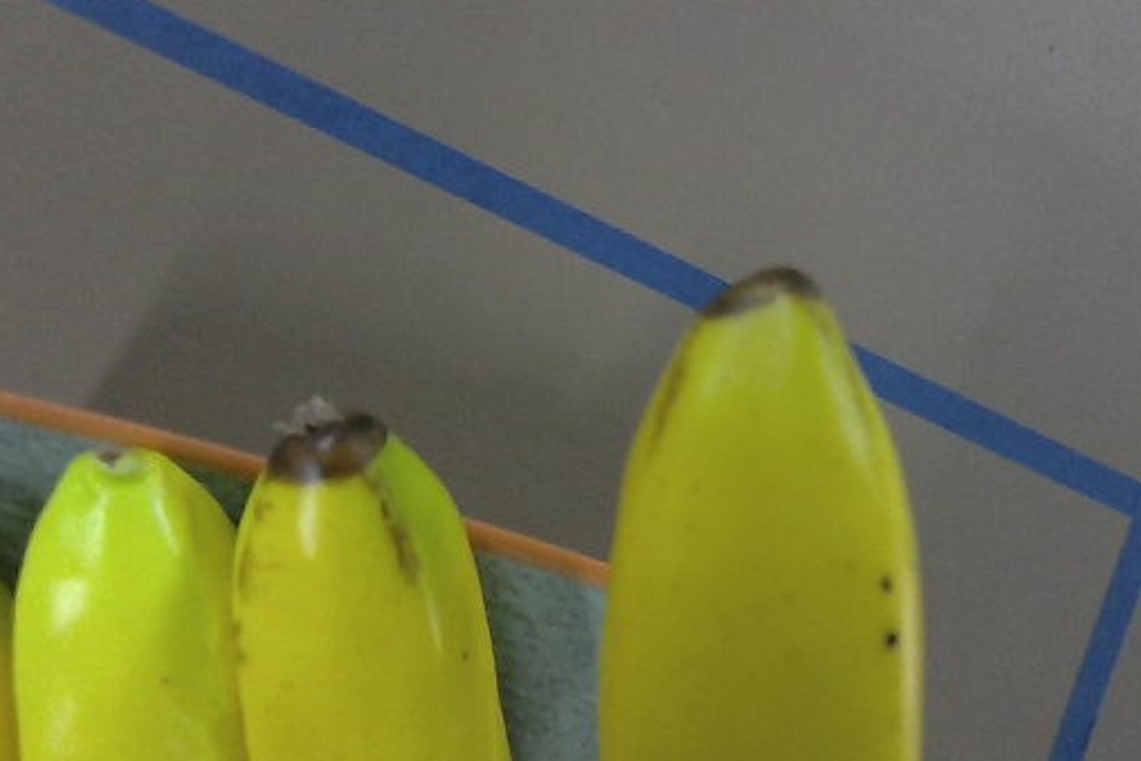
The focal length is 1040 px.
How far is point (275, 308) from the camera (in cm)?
23.8
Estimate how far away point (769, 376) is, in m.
0.11
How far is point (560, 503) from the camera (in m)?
0.25
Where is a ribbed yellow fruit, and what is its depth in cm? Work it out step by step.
Pixel: (764, 593)
Endpoints: (612, 557), (915, 557)
Size in the image = 915 - 612 = 303 px
True size: about 3.5 cm
Distance from the camera = focal length * true size / size in the image = 1040 * 3.5 / 303 = 12.0 cm
